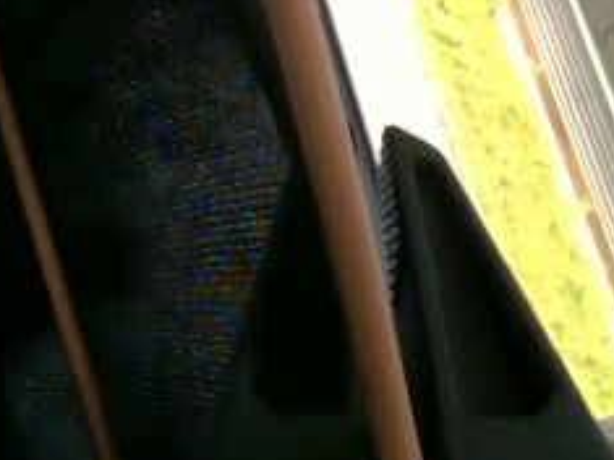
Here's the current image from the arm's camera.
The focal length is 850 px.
> Report the depth value at point column 549, row 74. In feet, please.
The camera is 14.3 feet from point column 549, row 74.
> Judge whether point column 516, row 98 lies more than 6 feet away from the camera.
yes
> What's the camera depth reading for point column 542, row 262? In feet, please.
Around 14.0 feet.
> Depth reading at point column 581, row 155? In feet, please.
That's 14.3 feet.
> What depth does the camera see point column 534, row 233 at? In feet, please.
About 14.2 feet.
> Estimate the distance from the camera to point column 576, row 239. In feet, please.
Roughly 14.4 feet.
> what's the real distance point column 549, row 74 to point column 581, row 155
In feet, please.
Around 1.5 feet.
